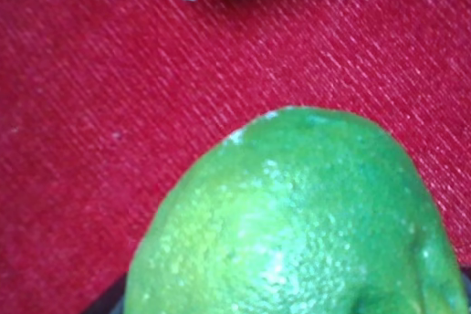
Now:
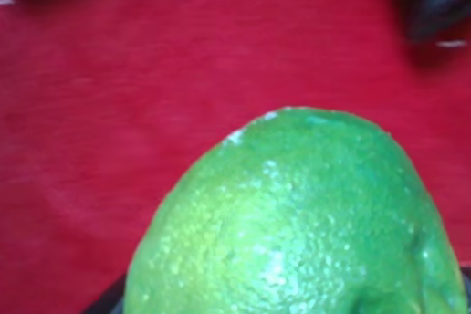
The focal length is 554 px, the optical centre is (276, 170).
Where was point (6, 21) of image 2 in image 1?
[197, 24]
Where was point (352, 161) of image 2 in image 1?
moved
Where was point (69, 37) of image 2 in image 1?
[286, 53]
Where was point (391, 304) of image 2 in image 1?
moved
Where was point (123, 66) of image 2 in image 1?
[363, 99]
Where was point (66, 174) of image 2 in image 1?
hidden
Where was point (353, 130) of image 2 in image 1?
moved
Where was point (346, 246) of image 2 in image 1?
moved
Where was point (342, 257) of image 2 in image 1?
moved
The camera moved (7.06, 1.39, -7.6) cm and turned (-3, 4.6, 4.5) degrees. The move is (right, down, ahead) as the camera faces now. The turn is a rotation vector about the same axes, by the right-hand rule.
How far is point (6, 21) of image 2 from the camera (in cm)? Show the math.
Match in image 1: (197, 24)
Lens distortion: small
Corrected for the turn = (197, 24) rotated by (3, -4.6, -4.5) degrees = (137, -1)
Disparity in x = 137 - 6 = 131 px
Pixels from centre = 137 - 276 = -139 px
Depth = (focal length * move right - pixels from centre * move ahead) / disparity = (554 * 7.06 - (-139) * (-7.6)) / 131 = (3911.24 - 1056.4) / 131 = 2854.84 / 131 = 21.8 cm
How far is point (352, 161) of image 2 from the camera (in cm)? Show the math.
Match in image 1: it moved, so can't triangulate
Depth by eye ~ 8.9 cm
